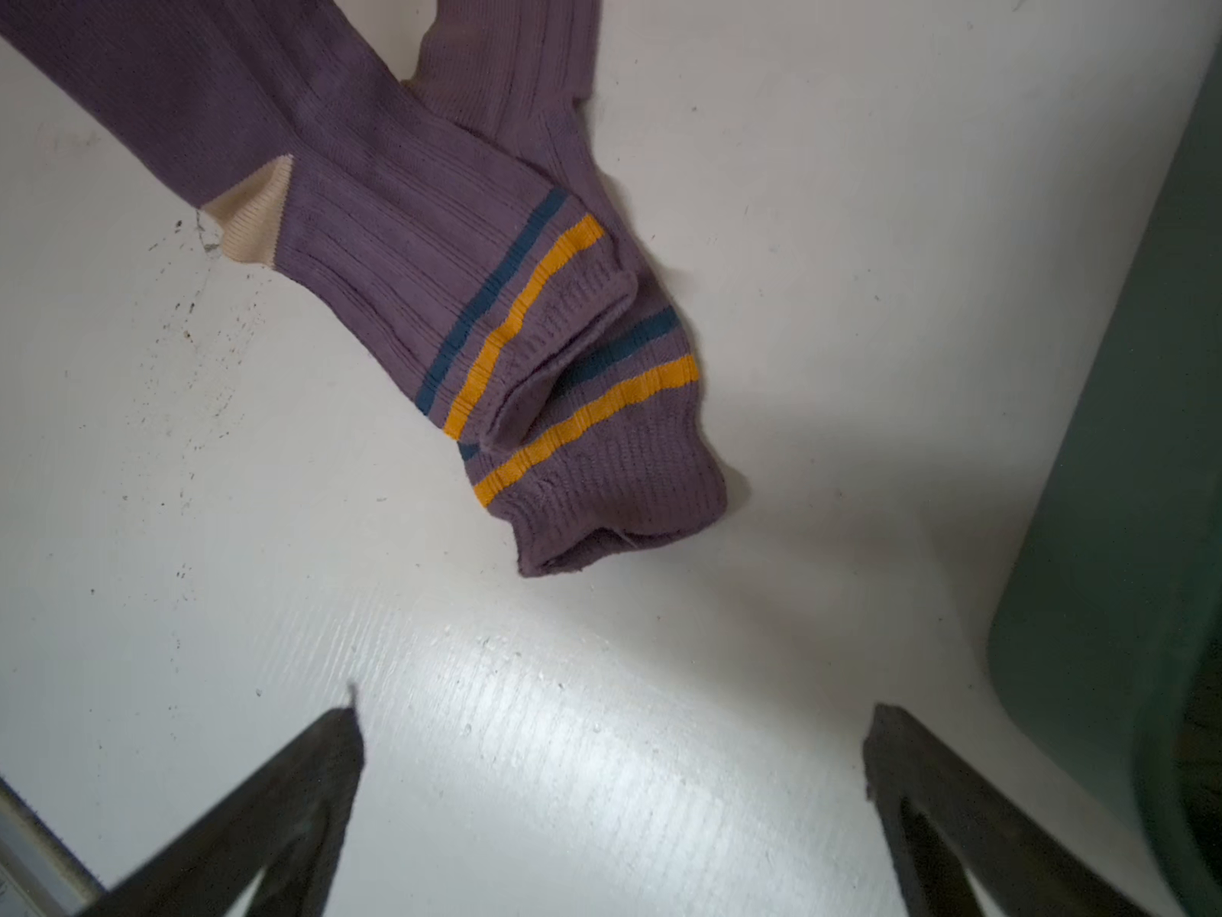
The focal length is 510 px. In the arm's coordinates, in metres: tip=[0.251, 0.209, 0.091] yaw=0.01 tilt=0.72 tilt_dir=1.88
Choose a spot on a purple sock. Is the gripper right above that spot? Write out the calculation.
Purple sock: at (460, 262)
Spot straight below the gripper: (670, 662)
Error right in the picture ≈ -0.079 m
Error up in the picture ≈ 0.143 m
Picture right, in the arm's axes = (cos(yaw), sin(yaw)) = (cos(0.01), sin(0.01)) = (1.000, 0.010)
Picture up, in the arm's axes = (-sin(yaw), cos(yaw)) = (-0.010, 1.000)
Move = error right · picture right + error up · picture up = -0.079 · (1.000, 0.010) + 0.143 · (-0.010, 1.000) = (-0.080, 0.142) m
New position = tip + move = (0.251, 0.209) + (-0.080, 0.142) = (0.171, 0.351) m
Length of the move = √((-0.080)² + 0.142²) = 0.163 m
Lined up (within 0.02 m)? 0.163 ≥ 0.02, so no
